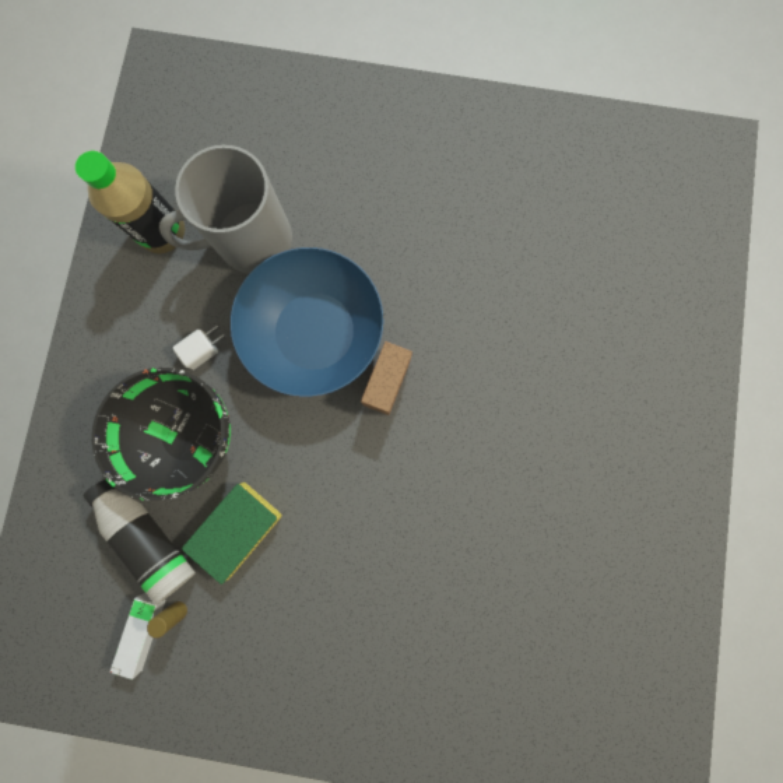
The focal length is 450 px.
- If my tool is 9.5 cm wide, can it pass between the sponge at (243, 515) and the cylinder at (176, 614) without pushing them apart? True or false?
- False
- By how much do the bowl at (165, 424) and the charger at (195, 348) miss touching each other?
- 2.1 cm
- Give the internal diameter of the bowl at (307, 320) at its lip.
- 15.7 cm
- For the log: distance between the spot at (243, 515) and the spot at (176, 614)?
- 11.9 cm
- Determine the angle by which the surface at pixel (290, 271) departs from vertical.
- 39 degrees
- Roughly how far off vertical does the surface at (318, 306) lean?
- 90 degrees
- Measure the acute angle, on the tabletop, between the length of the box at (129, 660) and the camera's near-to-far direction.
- 17 degrees
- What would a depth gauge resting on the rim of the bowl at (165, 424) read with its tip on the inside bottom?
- 6.3 cm
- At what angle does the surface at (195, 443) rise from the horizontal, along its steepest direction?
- 0 degrees
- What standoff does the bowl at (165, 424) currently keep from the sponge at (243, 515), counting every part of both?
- 2.7 cm
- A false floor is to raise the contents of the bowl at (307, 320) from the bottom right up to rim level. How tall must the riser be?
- 4.5 cm
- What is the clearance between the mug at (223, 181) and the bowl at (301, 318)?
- 1.2 cm
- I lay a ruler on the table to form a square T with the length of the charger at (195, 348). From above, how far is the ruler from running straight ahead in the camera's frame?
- 37 degrees
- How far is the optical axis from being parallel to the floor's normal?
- 7 degrees
